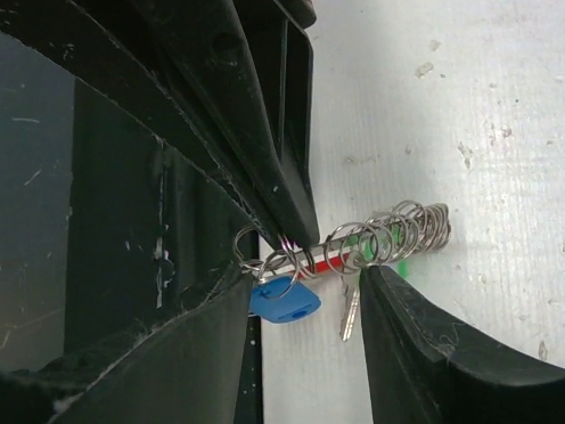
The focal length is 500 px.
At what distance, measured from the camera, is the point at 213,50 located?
0.429 ft

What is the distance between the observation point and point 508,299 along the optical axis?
261 millimetres

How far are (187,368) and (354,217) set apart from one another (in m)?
0.218

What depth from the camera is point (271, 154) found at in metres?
0.153

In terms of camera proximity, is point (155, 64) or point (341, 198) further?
point (341, 198)

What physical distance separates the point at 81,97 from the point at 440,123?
252 mm

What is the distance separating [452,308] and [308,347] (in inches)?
3.37

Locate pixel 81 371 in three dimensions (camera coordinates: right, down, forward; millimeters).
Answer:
(-28, 22, 70)

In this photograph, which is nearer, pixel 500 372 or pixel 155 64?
pixel 500 372

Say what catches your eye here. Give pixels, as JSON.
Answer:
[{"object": "bare silver blade", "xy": [350, 317]}, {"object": "green key", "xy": [401, 270]}]

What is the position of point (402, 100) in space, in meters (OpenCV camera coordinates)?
(0.073, -0.067, 0.297)

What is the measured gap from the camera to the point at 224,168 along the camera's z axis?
0.156 metres

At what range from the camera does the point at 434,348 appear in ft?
0.265

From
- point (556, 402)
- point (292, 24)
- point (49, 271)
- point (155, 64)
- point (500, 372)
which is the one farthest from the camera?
point (49, 271)

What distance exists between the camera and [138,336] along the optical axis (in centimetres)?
9.1

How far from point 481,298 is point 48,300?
0.279m

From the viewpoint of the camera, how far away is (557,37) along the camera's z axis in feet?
0.909

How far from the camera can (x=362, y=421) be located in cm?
27.3
